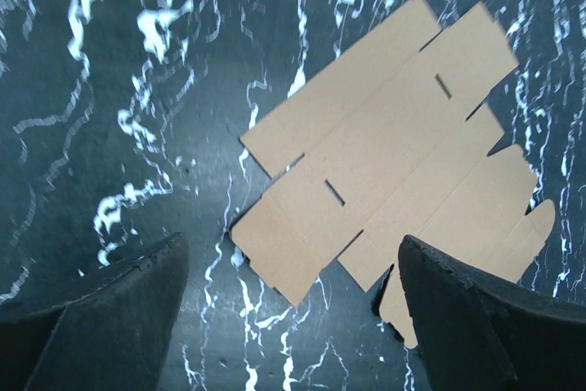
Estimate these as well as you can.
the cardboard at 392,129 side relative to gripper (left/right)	Right.
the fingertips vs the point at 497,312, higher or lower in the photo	Higher.
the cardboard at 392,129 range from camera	0.357 m.
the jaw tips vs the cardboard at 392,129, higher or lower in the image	Lower.
